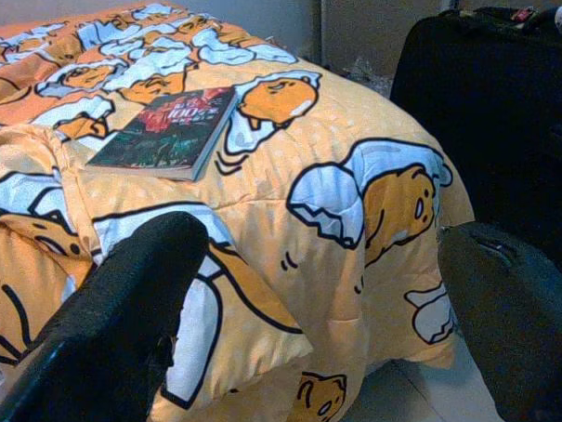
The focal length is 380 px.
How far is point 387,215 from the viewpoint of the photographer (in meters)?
0.510

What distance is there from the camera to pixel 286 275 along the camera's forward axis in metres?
0.447

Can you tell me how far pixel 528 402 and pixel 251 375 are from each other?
0.357 metres

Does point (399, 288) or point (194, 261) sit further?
point (399, 288)

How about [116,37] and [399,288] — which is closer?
[399,288]

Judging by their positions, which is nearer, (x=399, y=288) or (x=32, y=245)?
(x=32, y=245)

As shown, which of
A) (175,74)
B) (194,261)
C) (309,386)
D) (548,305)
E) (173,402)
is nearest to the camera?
(548,305)

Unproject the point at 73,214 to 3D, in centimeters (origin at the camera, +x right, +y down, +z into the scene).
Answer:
(-20.6, 0.3, 38.3)

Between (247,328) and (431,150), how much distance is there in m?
0.361

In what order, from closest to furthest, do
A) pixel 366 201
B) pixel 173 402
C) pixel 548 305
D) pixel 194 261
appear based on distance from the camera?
pixel 548 305 → pixel 194 261 → pixel 173 402 → pixel 366 201

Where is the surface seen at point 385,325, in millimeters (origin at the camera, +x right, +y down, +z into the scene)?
(169, 186, 618)

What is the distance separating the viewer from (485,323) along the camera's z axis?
0.259 ft

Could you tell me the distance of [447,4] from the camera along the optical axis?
1099 mm

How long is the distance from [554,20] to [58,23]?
137.5 cm

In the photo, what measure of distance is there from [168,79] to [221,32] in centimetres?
29.0

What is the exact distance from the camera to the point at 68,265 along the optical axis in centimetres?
36.2

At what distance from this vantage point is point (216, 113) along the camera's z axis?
0.519 meters

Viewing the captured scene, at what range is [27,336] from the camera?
0.336 m

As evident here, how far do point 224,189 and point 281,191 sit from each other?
67 millimetres

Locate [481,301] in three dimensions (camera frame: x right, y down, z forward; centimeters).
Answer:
(4.3, 1.9, 8.0)

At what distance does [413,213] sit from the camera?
1.737ft

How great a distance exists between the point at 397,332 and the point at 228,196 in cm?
38.9

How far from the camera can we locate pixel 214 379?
35.9cm
